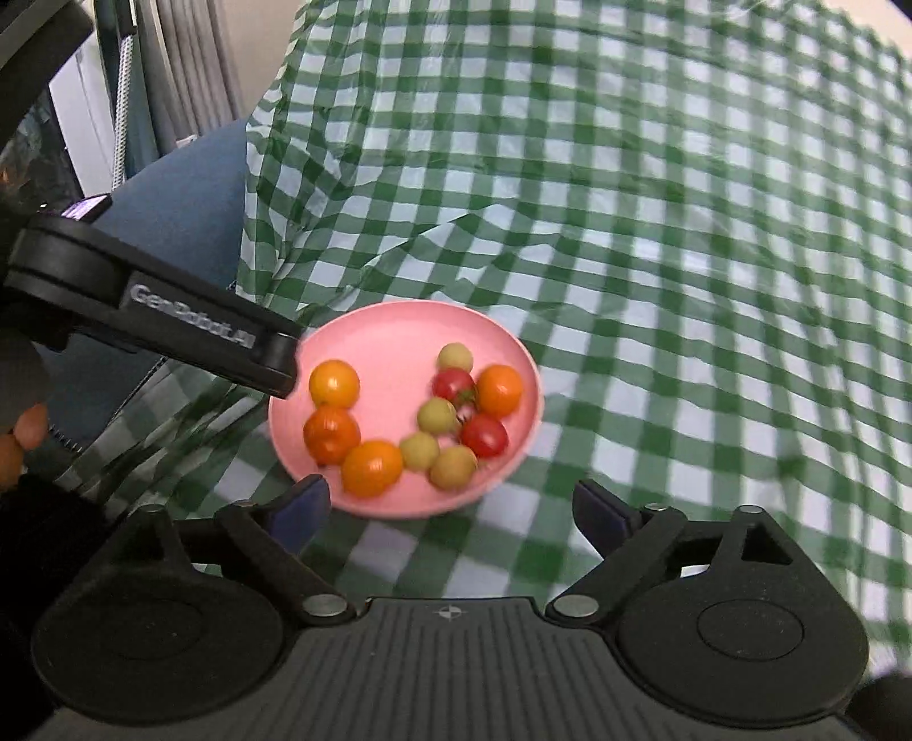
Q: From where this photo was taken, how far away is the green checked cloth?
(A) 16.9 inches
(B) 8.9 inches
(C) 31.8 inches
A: (A)
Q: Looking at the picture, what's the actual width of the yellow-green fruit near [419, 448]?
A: 1.0 inches.
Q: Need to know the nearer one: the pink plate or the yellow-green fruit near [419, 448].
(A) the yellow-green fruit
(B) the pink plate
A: (A)
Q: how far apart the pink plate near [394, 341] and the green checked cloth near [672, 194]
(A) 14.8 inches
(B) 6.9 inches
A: (A)
